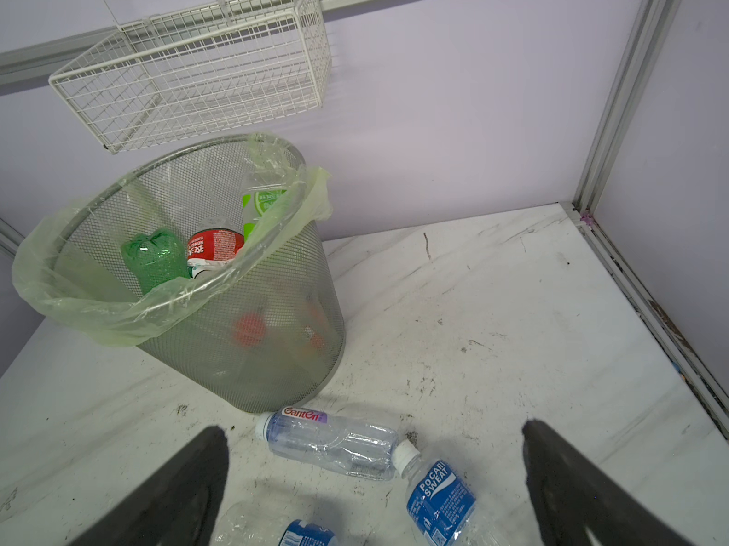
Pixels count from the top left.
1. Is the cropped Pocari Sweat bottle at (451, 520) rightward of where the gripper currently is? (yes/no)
Yes.
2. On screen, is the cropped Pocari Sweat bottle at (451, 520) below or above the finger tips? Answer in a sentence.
In the camera image, the cropped Pocari Sweat bottle at (451, 520) is below the finger tips.
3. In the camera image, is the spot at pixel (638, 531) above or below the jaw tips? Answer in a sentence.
In the camera image, the spot at pixel (638, 531) is below the jaw tips.
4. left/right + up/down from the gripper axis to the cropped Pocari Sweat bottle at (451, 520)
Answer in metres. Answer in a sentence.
Move 0.078 m right and 0.250 m down.
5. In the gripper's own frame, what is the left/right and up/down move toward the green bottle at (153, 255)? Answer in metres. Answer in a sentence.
The gripper should go 0.252 m left and 0.070 m down.
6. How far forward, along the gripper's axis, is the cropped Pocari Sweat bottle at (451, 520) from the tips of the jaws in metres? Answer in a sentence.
It's 0.096 m.
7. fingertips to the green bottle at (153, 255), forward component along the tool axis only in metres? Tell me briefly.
Roughly 0.268 m.
